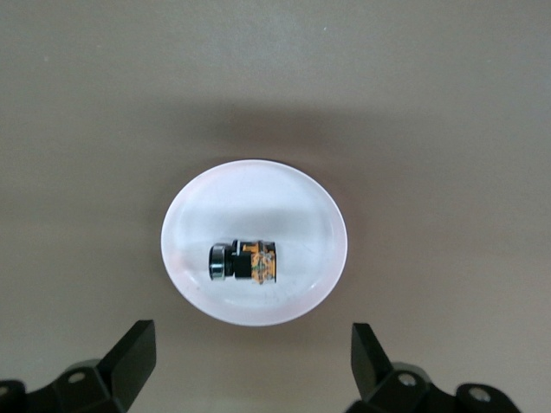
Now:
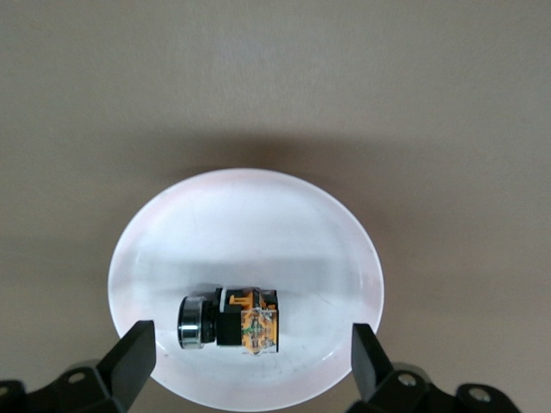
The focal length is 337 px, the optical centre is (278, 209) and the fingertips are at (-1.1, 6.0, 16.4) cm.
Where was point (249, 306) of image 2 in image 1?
[256, 252]
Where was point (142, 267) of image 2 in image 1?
[182, 226]
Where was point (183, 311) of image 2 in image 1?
[212, 255]
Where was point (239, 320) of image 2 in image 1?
[249, 261]
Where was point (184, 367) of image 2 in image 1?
[211, 295]
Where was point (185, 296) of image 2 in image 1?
[212, 246]
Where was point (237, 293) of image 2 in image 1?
[248, 244]
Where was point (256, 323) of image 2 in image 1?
[260, 262]
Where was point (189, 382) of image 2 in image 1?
[215, 305]
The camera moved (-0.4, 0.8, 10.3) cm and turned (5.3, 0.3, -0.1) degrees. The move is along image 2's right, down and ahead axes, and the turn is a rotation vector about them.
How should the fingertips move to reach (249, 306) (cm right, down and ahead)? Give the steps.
Match in image 1: (256, 252)
Lens distortion: small
With the camera's turn undone = (256, 252) rotated by (-5.3, -0.3, 0.1) degrees = (254, 284)
Shift in y = 284 - 306 = -22 px
Pixels from centre = 284 - 209 = 75 px
Depth = (focal length * move down - pixels from centre * move ahead) / shift = (337 * 0.8 - 75 * 10.3) / (-22) = (269.6 - 772.5) / (-22) = -502.9 / (-22) = 22.9 cm
Right of the camera = (x - centre x) * depth / focal length = (249 - 278) * 22.9 / 337 = -2.0 cm
Down from the camera = (y - centre y) * depth / focal length = (306 - 209) * 22.9 / 337 = 6.6 cm
From the fingertips = (right, down, depth) - fingertips = (-2.0, 6.6, 22.9) - (-1.1, 6.0, 16.4) = (-0.9, 0.6, 6.5) cm
Between the fingers? no
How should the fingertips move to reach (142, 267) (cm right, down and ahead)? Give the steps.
Match in image 1: (182, 226)
Lens distortion: small
With the camera's turn undone = (182, 226) rotated by (-5.3, -0.3, 0.1) degrees = (179, 257)
Shift in x = 179 - 142 = 37 px
Pixels from centre = 179 - 278 = -99 px
Depth = (focal length * move right - pixels from centre * move ahead) / shift = (337 * (-0.4) - (-99) * 10.3) / 37 = (-134.8 - (-1019.7)) / 37 = 884.9 / 37 = 23.9 cm
Right of the camera = (x - centre x) * depth / focal length = (142 - 278) * 23.9 / 337 = -9.6 cm
Down from the camera = (y - centre y) * depth / focal length = (267 - 209) * 23.9 / 337 = 4.1 cm
From the fingertips = (right, down, depth) - fingertips = (-9.6, 4.1, 23.9) - (-1.1, 6.0, 16.4) = (-8.5, -1.9, 7.5) cm
Between the fingers? no
